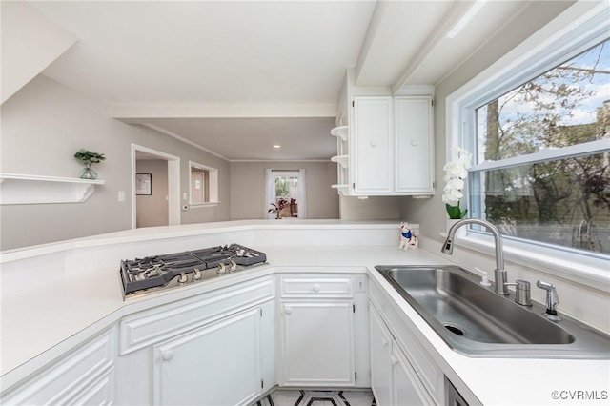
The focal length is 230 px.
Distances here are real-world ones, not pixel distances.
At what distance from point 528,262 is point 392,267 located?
0.62m

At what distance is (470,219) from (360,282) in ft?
2.35

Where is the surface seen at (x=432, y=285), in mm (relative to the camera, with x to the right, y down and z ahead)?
(751, 487, 1370)

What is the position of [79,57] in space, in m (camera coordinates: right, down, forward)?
(-1.70, -1.10, 1.75)

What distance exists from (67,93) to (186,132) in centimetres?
155

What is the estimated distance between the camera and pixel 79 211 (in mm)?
2289

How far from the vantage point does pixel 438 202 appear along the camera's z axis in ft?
5.64

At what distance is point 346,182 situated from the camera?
204 centimetres

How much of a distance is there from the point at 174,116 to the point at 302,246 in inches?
82.3

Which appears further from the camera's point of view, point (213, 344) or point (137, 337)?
point (213, 344)

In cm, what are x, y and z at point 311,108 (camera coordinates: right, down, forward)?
(7, -108, 265)

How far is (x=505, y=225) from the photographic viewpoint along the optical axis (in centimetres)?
124

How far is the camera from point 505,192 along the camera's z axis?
1254mm

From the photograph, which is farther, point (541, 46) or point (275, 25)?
point (275, 25)

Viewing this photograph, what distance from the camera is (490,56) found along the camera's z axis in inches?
47.4

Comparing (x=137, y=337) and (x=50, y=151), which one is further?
(x=50, y=151)

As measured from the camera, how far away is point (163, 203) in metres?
5.47

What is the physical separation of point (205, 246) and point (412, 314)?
149 cm

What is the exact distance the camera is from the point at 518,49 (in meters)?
1.01

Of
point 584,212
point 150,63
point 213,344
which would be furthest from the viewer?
point 150,63

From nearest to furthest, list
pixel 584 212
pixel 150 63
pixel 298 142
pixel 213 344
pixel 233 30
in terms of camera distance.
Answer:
1. pixel 584 212
2. pixel 213 344
3. pixel 233 30
4. pixel 150 63
5. pixel 298 142

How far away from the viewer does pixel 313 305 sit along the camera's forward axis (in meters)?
1.46

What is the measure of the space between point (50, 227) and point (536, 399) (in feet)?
10.2
